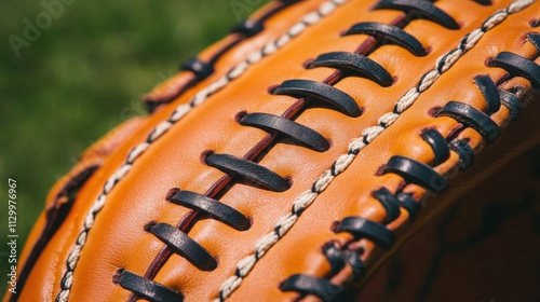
How long is the leather lacing loop at (287, 129) at its longest point?
Answer:
2.1 centimeters
How far back from the lens is the leather lacing loop at (287, 129)?
A. 50.7 centimeters
B. 27.8 centimeters
Answer:
B. 27.8 centimeters
